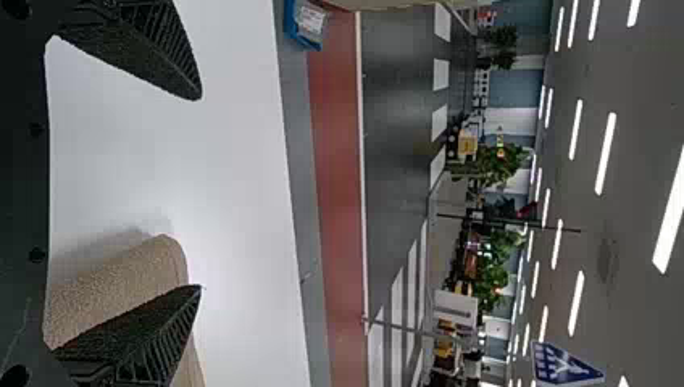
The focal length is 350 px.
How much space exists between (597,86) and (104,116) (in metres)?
7.784

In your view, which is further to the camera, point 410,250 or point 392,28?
point 410,250

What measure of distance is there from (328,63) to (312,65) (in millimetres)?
238

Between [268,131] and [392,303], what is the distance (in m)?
4.702

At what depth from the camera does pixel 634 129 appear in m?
4.364

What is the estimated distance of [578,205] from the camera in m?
6.717

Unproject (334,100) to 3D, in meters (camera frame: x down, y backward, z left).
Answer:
(-0.664, -2.539, 0.054)

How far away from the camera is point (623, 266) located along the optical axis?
4.303 metres

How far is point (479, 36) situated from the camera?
13039 mm

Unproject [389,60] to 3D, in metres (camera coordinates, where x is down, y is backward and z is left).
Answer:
(-1.410, -3.732, -0.507)

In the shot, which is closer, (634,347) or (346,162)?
(346,162)

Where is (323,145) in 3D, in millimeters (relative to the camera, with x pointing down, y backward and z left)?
(-321, -2433, 130)

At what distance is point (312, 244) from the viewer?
7.860 feet

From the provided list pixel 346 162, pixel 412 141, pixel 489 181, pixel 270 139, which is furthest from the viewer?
pixel 489 181

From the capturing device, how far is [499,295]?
9.957 meters

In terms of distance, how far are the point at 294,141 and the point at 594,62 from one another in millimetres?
6965

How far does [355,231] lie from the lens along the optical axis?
10.416 feet

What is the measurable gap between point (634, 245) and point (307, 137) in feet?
13.784

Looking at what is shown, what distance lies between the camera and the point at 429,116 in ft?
20.707

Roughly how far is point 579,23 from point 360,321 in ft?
28.406

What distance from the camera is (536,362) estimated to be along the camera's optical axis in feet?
9.372

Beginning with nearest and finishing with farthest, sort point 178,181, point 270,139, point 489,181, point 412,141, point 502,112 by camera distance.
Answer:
point 178,181
point 270,139
point 412,141
point 489,181
point 502,112

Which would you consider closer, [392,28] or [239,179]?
[239,179]
